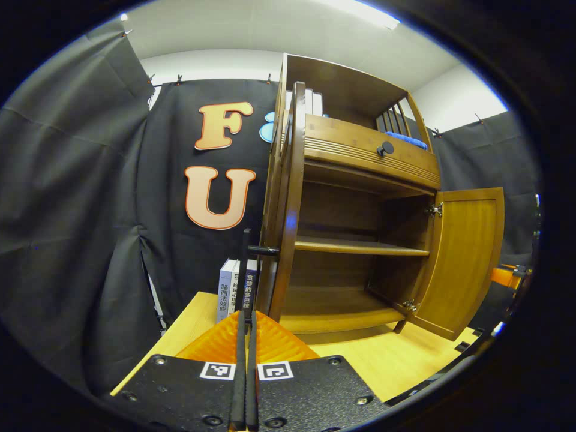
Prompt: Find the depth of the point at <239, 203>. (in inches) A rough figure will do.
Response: The point at <239, 203> is at a depth of 32 inches.

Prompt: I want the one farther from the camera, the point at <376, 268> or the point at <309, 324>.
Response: Of the two, the point at <376, 268> and the point at <309, 324>, the farther is the point at <376, 268>.

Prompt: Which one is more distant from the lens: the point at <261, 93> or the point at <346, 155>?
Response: Between the point at <261, 93> and the point at <346, 155>, the greater distance from the camera belongs to the point at <261, 93>.

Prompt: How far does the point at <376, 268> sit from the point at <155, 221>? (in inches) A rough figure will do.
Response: The estimated distance from the point at <376, 268> to the point at <155, 221> is 43 inches.

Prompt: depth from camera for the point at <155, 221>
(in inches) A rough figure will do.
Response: Seen from the camera, the point at <155, 221> lies at a depth of 29 inches.

